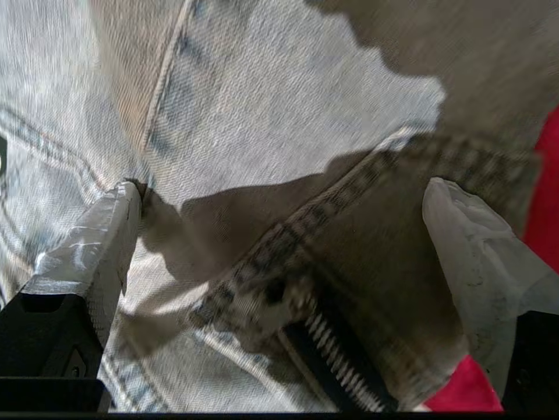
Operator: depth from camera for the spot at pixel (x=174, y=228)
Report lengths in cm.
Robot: In camera coordinates, the spot at pixel (x=174, y=228) has a depth of 16 centimetres.
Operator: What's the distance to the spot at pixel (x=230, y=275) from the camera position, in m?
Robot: In this image, the depth of the spot at pixel (x=230, y=275) is roughly 0.16 metres.
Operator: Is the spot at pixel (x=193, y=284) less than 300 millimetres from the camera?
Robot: yes
